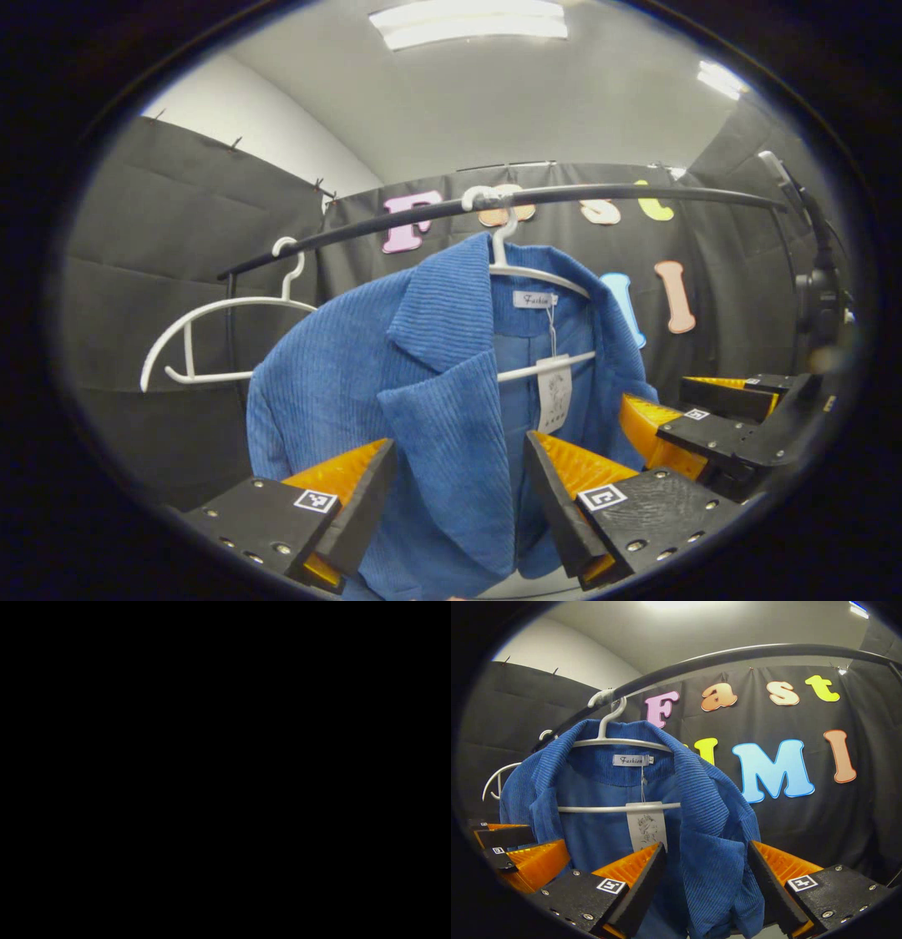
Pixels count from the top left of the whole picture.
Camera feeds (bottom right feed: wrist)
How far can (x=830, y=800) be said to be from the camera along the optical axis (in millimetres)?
487

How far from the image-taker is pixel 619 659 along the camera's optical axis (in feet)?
6.291

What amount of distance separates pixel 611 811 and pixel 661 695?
44.51 inches

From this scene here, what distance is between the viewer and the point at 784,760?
0.630 metres

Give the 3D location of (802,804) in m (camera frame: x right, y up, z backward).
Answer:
(0.513, -0.168, -0.549)

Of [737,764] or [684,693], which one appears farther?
[684,693]

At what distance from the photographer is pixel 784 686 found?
2.402ft

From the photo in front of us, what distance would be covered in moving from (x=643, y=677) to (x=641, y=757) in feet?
0.391

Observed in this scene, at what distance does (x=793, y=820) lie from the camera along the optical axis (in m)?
0.547

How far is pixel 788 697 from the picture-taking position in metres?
0.704

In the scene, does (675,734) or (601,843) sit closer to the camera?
(601,843)

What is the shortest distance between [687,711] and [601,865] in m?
0.994

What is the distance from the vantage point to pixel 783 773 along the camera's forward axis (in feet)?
2.025

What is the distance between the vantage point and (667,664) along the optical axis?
219.9cm

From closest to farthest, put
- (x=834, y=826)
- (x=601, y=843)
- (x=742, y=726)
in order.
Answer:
(x=601, y=843)
(x=834, y=826)
(x=742, y=726)

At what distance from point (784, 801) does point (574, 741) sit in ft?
2.385

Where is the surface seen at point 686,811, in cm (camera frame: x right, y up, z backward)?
(1.0, -5.2, -18.2)

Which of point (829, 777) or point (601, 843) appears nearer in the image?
point (601, 843)

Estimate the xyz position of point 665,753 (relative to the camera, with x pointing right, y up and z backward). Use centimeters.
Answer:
(-1.5, 2.4, -22.7)

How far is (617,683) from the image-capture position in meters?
2.047

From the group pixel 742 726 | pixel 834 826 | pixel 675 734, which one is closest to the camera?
pixel 834 826

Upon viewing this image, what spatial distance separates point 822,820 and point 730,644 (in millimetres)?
2561

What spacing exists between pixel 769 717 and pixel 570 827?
35.73 inches
